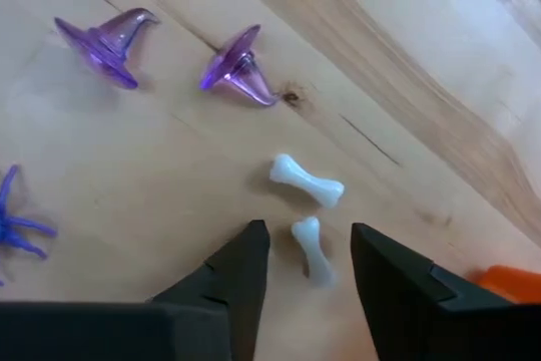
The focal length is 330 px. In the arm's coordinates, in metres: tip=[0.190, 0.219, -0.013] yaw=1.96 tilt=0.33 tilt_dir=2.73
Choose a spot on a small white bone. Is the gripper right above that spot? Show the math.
Small white bone: pixel (309, 247)
Where the gripper would land: (313, 239)
Error right in the image ≈ -0.002 m
Error up in the image ≈ -0.002 m
Image right, in the arm's axes = (cos(yaw), sin(yaw)) = (cos(1.96), sin(1.96)) = (-0.379, 0.925)
Image up, in the arm's axes = (-sin(yaw), cos(yaw)) = (-0.925, -0.379)
Move = error right × image right + error up × image up = -0.002 × (-0.379, 0.925) + (-0.002) × (-0.925, -0.379) = (0.003, -0.001) m
Target = tip + move = (0.190, 0.219) + (0.003, -0.001) = (0.193, 0.218) m
Length of the move = √(0.003² + (-0.001)²) = 0.003 m
Lined up (within 0.02 m)? 0.003 < 0.02, so yes
